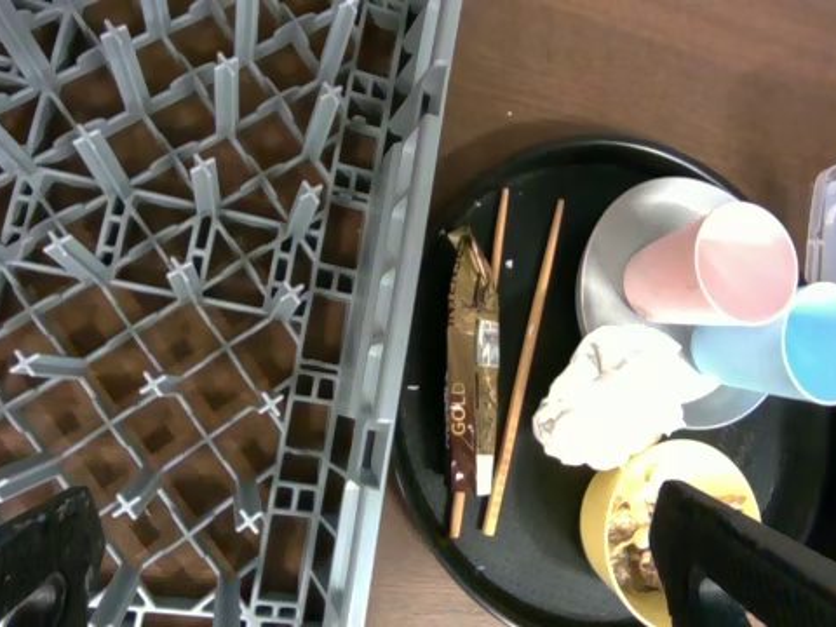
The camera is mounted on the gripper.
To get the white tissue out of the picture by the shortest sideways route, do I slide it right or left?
right
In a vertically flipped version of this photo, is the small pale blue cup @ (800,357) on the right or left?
right
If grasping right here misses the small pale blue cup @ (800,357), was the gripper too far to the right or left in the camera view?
left
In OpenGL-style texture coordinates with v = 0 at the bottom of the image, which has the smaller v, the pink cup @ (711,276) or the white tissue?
the white tissue
